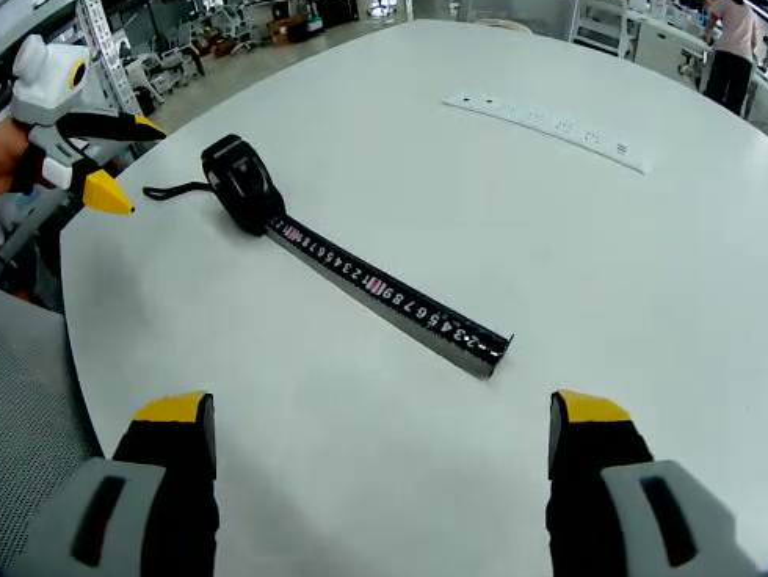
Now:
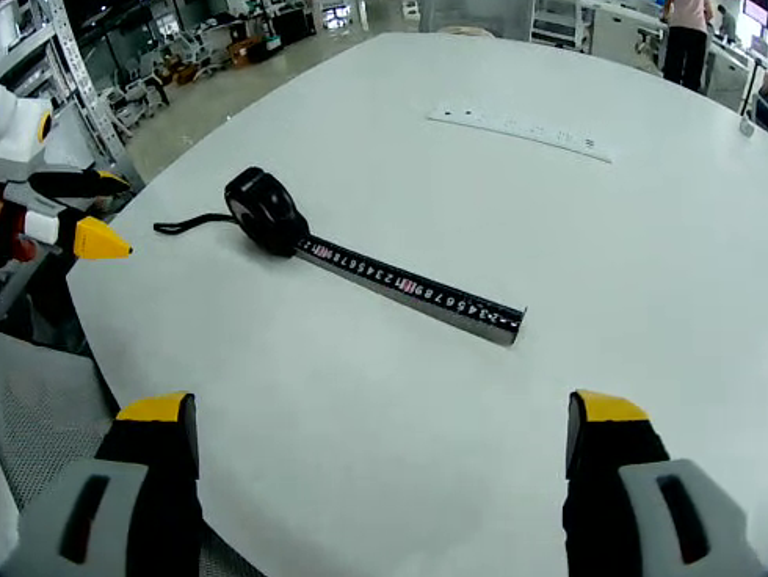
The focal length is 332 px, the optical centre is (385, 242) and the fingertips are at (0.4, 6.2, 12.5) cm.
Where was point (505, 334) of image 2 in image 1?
[481, 364]
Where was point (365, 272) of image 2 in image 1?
[333, 263]
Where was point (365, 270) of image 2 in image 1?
[333, 261]
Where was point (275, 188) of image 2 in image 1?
[247, 158]
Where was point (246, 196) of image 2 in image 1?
[217, 164]
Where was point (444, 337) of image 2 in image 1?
[411, 353]
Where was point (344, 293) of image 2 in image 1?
[306, 284]
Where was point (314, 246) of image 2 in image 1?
[285, 227]
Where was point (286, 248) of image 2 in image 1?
[257, 225]
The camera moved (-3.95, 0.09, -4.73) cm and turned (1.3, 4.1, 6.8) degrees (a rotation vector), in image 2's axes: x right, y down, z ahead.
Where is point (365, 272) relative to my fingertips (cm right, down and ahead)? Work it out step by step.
Same point in image 1: (333, 263)
Lens distortion: small
Without the rotation = (333, 263) rotated by (-1.3, -4.1, -6.8) degrees = (312, 278)
Parallax in x = 312 − 365 = -53 px
Pixels from centre = 312 − 385 = -73 px
Depth = (focal length × move right − pixels from centre × move ahead) / parallax = (332 × (-3.95) − (-73) × (-4.73)) / (-53) = (-1311.4 − 345.29) / (-53) = -1656.69 / (-53) = 31.3 cm
Right of the camera = (x − centre x) × depth / focal length = (365 − 385) × 31.3 / 332 = -1.9 cm
Down from the camera = (y − centre y) × depth / focal length = (272 − 242) × 31.3 / 332 = 2.8 cm
Offset = (right, down, depth) − fingertips = (-1.9, 2.8, 31.3) − (0.4, 6.2, 12.5) = (-2.3, -3.4, 18.8) cm
Between the fingers? no
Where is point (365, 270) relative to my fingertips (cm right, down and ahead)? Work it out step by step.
Same point in image 1: (333, 261)
Lens distortion: small
Without the rotation = (333, 261) rotated by (-1.3, -4.1, -6.8) degrees = (311, 276)
Parallax in x = 311 − 365 = -54 px
Pixels from centre = 311 − 385 = -74 px
Depth = (focal length × move right − pixels from centre × move ahead) / parallax = (332 × (-3.95) − (-74) × (-4.73)) / (-54) = (-1311.4 − 350.02) / (-54) = -1661.42 / (-54) = 30.8 cm
Right of the camera = (x − centre x) × depth / focal length = (365 − 385) × 30.8 / 332 = -1.9 cm
Down from the camera = (y − centre y) × depth / focal length = (270 − 242) × 30.8 / 332 = 2.6 cm
Offset = (right, down, depth) − fingertips = (-1.9, 2.6, 30.8) − (0.4, 6.2, 12.5) = (-2.3, -3.6, 18.3) cm
Between the fingers? no
